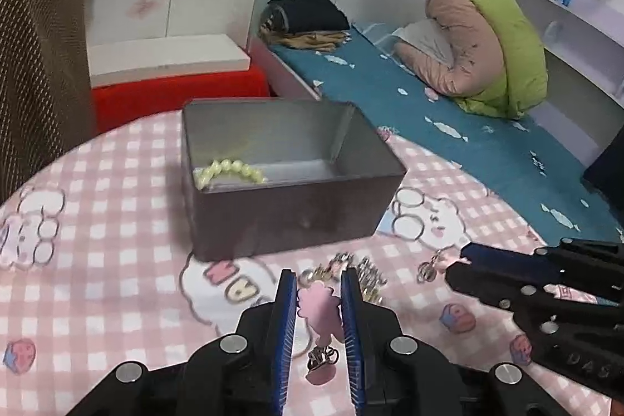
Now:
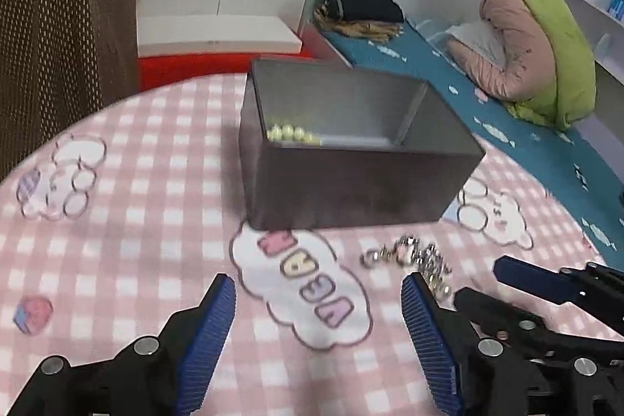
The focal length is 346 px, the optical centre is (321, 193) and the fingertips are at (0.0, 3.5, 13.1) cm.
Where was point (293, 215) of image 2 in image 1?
[233, 246]
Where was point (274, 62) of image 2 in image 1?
[205, 104]
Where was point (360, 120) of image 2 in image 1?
[295, 145]
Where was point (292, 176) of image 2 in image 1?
[226, 215]
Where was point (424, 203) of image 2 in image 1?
[355, 222]
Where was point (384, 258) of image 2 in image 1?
[319, 277]
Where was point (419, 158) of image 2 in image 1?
[344, 185]
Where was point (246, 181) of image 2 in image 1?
[189, 217]
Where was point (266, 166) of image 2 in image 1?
[201, 209]
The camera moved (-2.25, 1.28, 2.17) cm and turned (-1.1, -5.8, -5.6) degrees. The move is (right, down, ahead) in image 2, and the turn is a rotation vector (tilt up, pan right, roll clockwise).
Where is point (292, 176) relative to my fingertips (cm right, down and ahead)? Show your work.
Match in image 1: (226, 215)
Lens distortion: too large to triangulate
Depth ≈ 17.8 cm
Right of the camera = (x - centre x) * depth / focal length = (292 - 321) * 17.8 / 346 = -1.5 cm
Down from the camera = (y - centre y) * depth / focal length = (176 - 193) * 17.8 / 346 = -0.9 cm
From the fingertips = (right, down, depth) - fingertips = (-1.5, -0.9, 17.8) - (0.0, 3.5, 13.1) = (-1.5, -4.4, 4.7) cm
Between the fingers? no
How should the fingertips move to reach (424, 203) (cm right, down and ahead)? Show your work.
Match in image 1: (355, 222)
Lens distortion: too large to triangulate
Depth ≈ 22.9 cm
Right of the camera ≈ 7.0 cm
Down from the camera ≈ 0.7 cm
From the fingertips = (right, down, depth) - fingertips = (7.0, 0.7, 22.9) - (0.0, 3.5, 13.1) = (7.0, -2.8, 9.8) cm
Between the fingers? no
